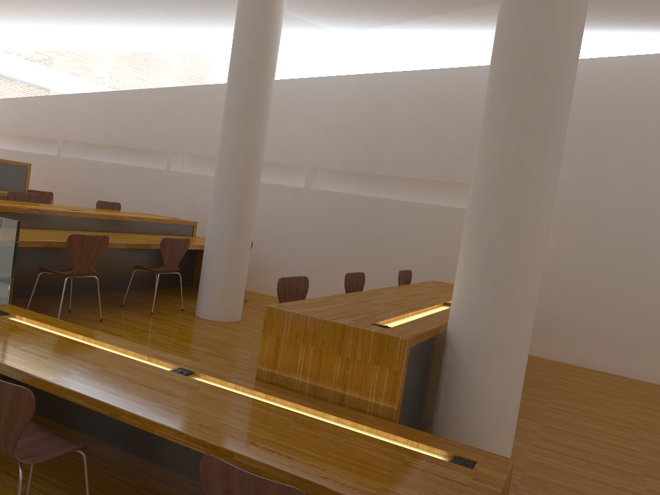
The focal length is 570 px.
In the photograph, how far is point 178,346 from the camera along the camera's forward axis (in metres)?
4.15

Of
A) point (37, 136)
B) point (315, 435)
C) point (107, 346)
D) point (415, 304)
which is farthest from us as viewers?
point (37, 136)

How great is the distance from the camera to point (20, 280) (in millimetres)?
4919

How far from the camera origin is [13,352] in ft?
8.97

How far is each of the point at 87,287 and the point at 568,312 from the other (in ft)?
15.5

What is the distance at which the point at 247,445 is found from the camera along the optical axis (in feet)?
6.83

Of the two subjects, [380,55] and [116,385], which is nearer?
[116,385]

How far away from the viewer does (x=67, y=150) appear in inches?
350

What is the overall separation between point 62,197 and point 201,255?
3.23 m

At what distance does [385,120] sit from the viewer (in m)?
6.50

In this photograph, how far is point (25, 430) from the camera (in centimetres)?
243

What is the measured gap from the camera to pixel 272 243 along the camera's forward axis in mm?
7132

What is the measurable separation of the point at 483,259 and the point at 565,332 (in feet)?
10.9

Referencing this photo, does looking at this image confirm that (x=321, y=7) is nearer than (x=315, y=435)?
No

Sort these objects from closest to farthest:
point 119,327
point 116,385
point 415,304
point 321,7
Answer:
point 116,385
point 415,304
point 119,327
point 321,7

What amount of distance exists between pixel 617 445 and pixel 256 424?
2.34 meters

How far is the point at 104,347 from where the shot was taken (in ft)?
10.3

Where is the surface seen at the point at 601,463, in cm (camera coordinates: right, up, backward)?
(146, -116, -307)

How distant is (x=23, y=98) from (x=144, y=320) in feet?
20.6

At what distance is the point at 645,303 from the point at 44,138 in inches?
343

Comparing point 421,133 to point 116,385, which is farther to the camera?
point 421,133

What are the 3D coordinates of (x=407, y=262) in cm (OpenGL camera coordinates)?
(86, -16, -637)

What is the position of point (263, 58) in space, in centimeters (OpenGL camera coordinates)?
(-59, 168, -510)
